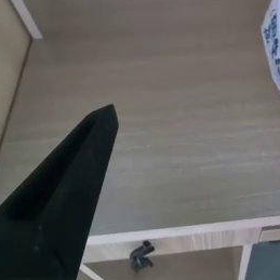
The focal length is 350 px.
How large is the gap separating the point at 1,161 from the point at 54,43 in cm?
21.2

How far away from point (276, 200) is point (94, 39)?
1.242 feet

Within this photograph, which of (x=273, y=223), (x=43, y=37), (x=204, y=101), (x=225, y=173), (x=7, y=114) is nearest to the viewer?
(x=273, y=223)

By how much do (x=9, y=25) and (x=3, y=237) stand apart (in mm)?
521

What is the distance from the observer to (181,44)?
0.555 metres

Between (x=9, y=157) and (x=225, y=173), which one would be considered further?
(x=9, y=157)

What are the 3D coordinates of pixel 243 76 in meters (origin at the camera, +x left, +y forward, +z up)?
(-0.149, 0.500, 0.092)

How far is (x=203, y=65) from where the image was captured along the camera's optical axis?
525mm

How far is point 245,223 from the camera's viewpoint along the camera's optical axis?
0.390 m

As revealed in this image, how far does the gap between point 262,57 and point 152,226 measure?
11.76 inches

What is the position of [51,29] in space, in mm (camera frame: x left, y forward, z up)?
(140, 617, 179)

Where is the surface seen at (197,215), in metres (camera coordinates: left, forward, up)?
(-0.064, 0.400, -0.086)

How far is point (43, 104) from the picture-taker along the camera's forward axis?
53.1 centimetres

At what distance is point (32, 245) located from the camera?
0.272 feet

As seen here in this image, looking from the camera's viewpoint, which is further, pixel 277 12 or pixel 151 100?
pixel 151 100

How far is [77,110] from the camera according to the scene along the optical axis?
20.29 inches

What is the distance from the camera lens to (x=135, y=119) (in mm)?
490

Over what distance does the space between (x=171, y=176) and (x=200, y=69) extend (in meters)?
0.179

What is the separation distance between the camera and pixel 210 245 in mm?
510

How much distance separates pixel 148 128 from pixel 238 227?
0.173 meters

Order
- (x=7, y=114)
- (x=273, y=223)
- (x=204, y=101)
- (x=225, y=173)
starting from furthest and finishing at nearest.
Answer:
(x=7, y=114)
(x=204, y=101)
(x=225, y=173)
(x=273, y=223)

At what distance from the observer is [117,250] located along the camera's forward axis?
1.620 feet

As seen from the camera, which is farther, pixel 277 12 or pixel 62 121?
pixel 62 121
